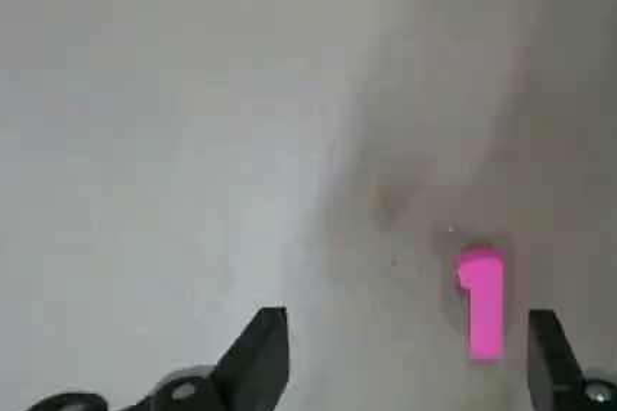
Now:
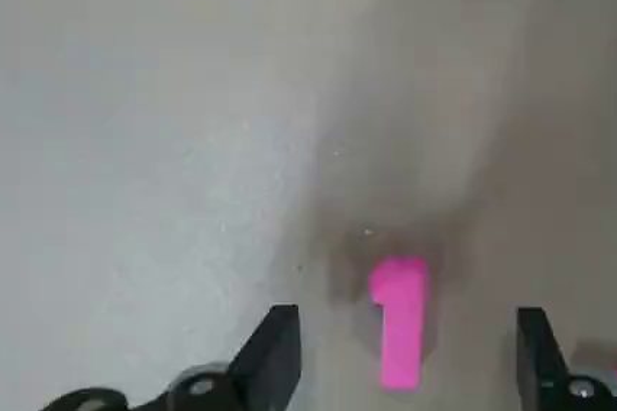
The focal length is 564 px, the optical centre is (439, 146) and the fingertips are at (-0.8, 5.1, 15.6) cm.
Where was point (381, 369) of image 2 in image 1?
[470, 344]
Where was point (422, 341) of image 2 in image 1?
[504, 317]
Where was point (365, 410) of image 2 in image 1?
[456, 380]
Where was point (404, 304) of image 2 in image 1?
[486, 287]
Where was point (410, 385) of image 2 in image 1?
[495, 356]
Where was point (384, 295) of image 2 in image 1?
[468, 281]
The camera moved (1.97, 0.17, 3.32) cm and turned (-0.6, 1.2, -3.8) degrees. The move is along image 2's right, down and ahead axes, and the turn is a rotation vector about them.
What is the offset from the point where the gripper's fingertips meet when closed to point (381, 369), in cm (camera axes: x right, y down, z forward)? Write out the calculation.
Same point in image 1: (470, 344)
Lens distortion: small
With the camera's turn undone = (470, 344) rotated by (0.6, -1.2, 3.8) degrees = (445, 338)
Disparity in x = 445 - 381 = 64 px
Pixels from centre = 445 - 439 = 6 px
Depth = (focal length * move right - pixels from centre * move ahead) / disparity = (564 * 1.97 - 6 * 3.32) / 64 = (1111.08 - 19.92) / 64 = 1091.16 / 64 = 17.0 cm
Right of the camera = (x - centre x) * depth / focal length = (381 - 439) * 17.0 / 564 = -1.7 cm
Down from the camera = (y - centre y) * depth / focal length = (369 - 146) * 17.0 / 564 = 6.7 cm
From the fingertips = (right, down, depth) - fingertips = (-1.7, 6.7, 17.0) - (-0.8, 5.1, 15.6) = (-0.9, 1.6, 1.4) cm
Would closing now pinch that exact spot? no
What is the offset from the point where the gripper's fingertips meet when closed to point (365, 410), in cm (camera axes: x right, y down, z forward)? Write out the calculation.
Same point in image 1: (456, 380)
Lens distortion: small
With the camera's turn undone = (456, 380) rotated by (0.6, -1.2, 3.8) degrees = (429, 373)
Disparity in x = 429 - 365 = 64 px
Pixels from centre = 429 - 439 = -10 px
Depth = (focal length * move right - pixels from centre * move ahead) / disparity = (564 * 1.97 - (-10) * 3.32) / 64 = (1111.08 - (-33.2)) / 64 = 1144.28 / 64 = 17.9 cm
Right of the camera = (x - centre x) * depth / focal length = (365 - 439) * 17.9 / 564 = -2.3 cm
Down from the camera = (y - centre y) * depth / focal length = (410 - 146) * 17.9 / 564 = 8.4 cm
From the fingertips = (right, down, depth) - fingertips = (-2.3, 8.4, 17.9) - (-0.8, 5.1, 15.6) = (-1.5, 3.3, 2.3) cm
Would closing now pinch that exact spot? no
